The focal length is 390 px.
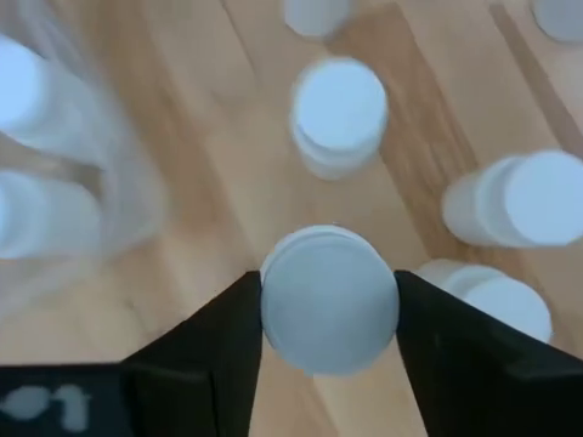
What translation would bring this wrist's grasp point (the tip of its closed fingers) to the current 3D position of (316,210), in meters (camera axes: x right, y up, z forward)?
(0.002, 0.024, 0.110)

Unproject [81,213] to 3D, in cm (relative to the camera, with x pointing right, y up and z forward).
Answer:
(-10.8, 0.3, 20.3)

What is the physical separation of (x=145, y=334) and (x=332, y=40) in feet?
0.648

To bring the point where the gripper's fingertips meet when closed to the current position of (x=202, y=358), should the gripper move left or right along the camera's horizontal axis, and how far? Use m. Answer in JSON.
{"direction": "left", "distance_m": 0.026}

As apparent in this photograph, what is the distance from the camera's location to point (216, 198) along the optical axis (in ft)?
0.733

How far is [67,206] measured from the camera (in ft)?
0.630

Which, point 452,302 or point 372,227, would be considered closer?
point 452,302

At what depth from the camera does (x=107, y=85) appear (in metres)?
0.231

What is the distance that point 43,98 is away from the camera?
0.157 meters

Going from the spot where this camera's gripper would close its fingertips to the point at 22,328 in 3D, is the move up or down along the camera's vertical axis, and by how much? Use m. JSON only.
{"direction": "down", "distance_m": 0.044}

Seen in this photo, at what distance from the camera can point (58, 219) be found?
7.26 inches

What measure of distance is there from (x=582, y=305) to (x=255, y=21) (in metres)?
0.239

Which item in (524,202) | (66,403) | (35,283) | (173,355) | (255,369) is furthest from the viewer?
(35,283)

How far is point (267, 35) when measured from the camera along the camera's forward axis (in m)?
0.225

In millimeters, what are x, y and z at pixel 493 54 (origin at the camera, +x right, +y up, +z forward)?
(112, 91, 215)

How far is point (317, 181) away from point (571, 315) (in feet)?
0.507

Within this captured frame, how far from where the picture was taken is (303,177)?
0.220 metres

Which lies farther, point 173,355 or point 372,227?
point 372,227

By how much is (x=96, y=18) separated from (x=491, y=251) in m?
0.263

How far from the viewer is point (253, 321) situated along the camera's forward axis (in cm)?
8.8

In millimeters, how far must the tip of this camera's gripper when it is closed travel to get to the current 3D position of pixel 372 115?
73

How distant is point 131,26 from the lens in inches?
9.10

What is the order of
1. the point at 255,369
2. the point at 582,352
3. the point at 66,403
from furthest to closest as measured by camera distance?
1. the point at 582,352
2. the point at 255,369
3. the point at 66,403

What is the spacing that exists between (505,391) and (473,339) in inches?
0.44

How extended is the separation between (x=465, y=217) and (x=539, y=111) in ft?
0.283

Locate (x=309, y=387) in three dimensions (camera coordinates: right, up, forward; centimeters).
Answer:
(1.0, -9.3, 21.5)

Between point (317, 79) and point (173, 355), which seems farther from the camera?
point (317, 79)
